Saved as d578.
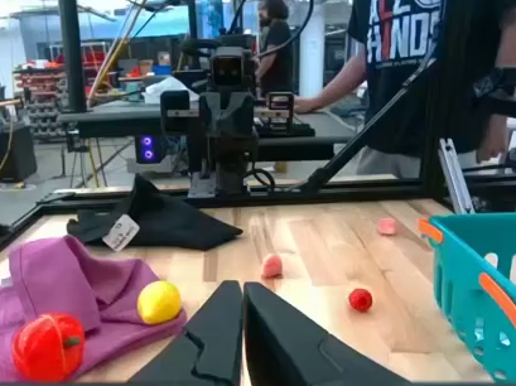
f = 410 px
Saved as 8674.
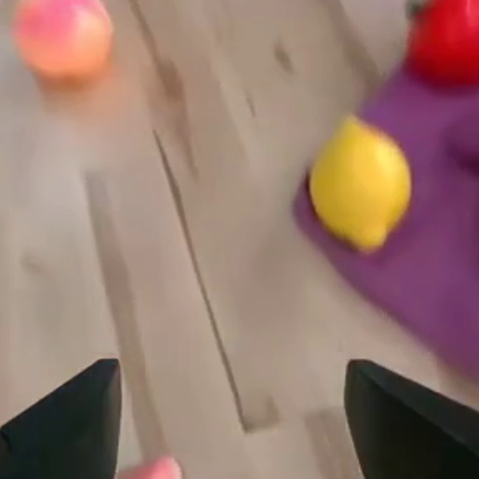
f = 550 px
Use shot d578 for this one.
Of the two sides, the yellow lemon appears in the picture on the left.
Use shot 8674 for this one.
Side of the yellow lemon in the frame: right.
